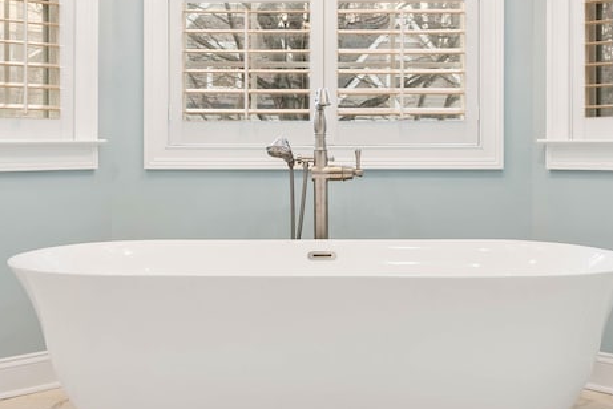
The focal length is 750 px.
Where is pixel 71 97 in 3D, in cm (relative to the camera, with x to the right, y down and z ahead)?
(-92, -42, 296)

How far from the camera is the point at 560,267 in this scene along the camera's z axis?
246 cm

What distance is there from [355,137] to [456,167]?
1.40ft

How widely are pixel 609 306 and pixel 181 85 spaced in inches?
72.1

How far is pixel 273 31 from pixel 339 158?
1.91 ft

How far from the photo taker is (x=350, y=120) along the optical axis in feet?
10.1

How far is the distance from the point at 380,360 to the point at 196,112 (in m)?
1.44

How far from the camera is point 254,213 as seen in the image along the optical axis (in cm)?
308

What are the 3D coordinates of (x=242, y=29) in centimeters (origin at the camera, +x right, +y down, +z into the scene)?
(-26, -71, 303)

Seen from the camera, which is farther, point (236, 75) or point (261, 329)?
point (236, 75)

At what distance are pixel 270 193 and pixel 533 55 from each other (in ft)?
3.94

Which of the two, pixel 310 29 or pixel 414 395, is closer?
pixel 414 395

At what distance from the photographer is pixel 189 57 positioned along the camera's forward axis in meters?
3.07

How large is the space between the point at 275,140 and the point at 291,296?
1062 mm

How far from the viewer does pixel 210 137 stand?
308 cm

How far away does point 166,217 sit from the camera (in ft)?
10.1

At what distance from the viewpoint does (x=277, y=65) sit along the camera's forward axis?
3053mm

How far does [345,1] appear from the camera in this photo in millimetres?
3046

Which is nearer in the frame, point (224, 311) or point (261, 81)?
point (224, 311)

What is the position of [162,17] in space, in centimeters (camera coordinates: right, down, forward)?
(-58, -76, 304)

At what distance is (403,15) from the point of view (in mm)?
3014
